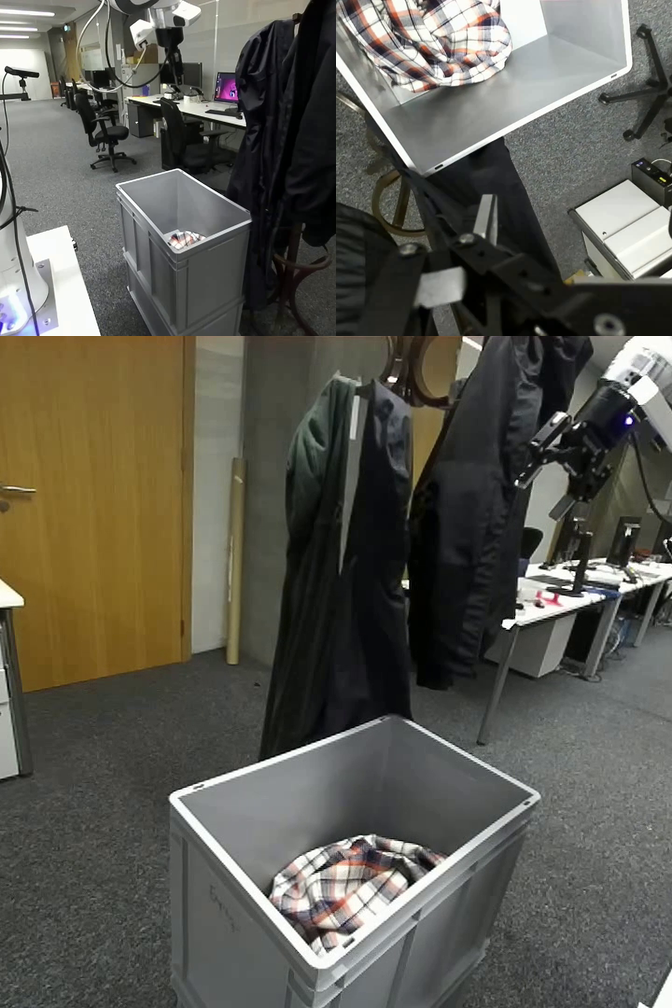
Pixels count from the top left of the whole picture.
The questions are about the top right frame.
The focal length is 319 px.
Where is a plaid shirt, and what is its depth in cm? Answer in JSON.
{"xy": [454, 42], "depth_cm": 85.3}
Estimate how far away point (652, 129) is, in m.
2.100
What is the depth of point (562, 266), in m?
2.500
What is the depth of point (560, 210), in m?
2.140
